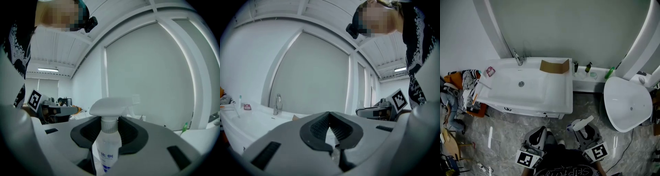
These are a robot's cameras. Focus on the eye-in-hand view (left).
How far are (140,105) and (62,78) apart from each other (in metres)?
4.600

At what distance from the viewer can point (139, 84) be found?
77.0cm

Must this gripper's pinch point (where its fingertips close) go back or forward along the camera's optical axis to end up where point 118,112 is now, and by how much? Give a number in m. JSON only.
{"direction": "back", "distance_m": 0.021}

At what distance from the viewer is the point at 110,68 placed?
1.187 meters

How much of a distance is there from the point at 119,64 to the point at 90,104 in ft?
4.110

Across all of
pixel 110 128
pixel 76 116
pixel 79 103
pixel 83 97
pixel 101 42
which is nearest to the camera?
pixel 110 128

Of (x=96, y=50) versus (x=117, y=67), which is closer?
(x=117, y=67)

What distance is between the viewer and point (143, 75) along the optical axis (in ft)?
2.394

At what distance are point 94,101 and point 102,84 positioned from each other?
17.77 inches

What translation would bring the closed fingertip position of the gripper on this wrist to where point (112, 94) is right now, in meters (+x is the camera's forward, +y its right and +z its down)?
(0.997, 0.059, 0.093)

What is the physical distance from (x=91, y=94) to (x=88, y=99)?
0.248 metres

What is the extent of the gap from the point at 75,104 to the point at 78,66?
1.950 meters

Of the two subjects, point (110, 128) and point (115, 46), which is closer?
point (110, 128)

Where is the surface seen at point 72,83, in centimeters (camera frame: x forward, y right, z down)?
(320.1, -267.9, -34.6)

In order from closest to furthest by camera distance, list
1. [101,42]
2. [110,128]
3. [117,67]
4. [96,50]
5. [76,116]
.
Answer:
[110,128]
[76,116]
[117,67]
[101,42]
[96,50]

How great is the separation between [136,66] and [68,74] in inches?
161.51

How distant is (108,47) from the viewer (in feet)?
4.191

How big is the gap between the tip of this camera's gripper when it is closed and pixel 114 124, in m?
0.029

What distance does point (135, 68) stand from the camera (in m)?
0.810

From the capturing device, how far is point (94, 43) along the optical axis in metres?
1.264

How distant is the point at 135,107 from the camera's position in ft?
2.602

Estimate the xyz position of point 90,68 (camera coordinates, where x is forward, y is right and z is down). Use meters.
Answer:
(1.466, -0.595, -0.598)

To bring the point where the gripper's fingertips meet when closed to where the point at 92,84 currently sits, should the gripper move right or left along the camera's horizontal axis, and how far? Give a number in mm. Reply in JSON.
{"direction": "left", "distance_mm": 446}

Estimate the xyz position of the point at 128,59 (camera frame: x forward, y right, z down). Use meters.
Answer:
(0.906, 0.346, -0.541)

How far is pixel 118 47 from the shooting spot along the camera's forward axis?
1.058 m

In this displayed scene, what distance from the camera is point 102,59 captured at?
120.5 cm

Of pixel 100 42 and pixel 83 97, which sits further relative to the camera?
pixel 83 97
